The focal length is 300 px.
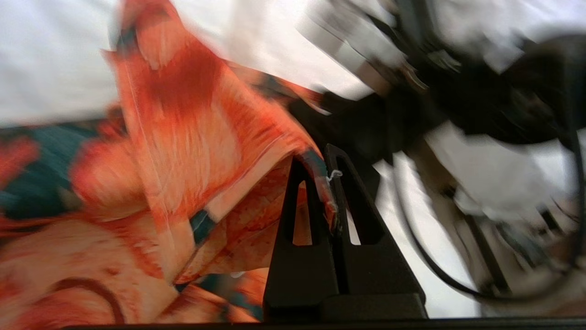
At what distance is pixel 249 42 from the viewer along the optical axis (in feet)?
1.606

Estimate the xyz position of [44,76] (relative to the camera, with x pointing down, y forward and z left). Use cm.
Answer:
(-11.0, 35.1, 29.7)

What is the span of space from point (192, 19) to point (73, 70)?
188mm

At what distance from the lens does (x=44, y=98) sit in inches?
13.63

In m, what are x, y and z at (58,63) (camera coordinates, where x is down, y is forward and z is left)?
(-0.130, 0.363, 0.290)

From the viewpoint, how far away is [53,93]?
35.1 centimetres

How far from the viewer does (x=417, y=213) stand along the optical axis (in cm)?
52.7

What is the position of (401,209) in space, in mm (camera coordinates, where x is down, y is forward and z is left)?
(70, 508, -184)

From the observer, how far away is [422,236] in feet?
1.666

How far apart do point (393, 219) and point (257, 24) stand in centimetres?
40.4

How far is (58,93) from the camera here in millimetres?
353

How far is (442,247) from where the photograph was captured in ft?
1.713

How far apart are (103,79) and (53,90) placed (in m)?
0.055

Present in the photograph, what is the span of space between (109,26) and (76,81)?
89 millimetres

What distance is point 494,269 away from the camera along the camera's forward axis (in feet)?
4.417

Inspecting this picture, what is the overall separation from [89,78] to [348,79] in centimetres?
41.6

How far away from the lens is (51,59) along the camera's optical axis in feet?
1.184
